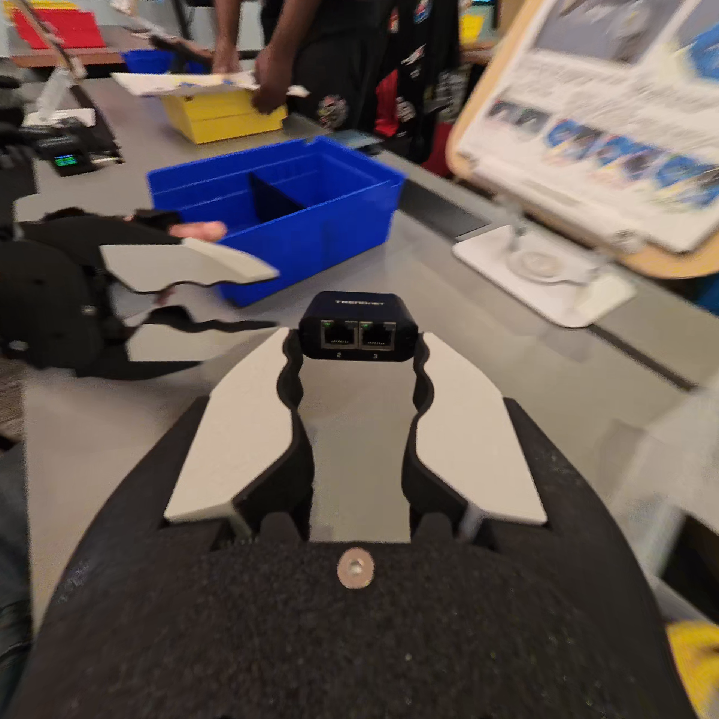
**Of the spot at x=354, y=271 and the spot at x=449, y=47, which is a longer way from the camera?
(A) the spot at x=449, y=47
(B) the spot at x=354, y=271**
A

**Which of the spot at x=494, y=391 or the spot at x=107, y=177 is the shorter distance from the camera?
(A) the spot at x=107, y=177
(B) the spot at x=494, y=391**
B

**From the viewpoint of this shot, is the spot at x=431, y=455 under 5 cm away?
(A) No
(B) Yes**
A

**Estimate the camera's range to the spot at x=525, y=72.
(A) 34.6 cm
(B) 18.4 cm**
A

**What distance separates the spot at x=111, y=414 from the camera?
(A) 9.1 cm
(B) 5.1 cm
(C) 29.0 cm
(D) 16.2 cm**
C

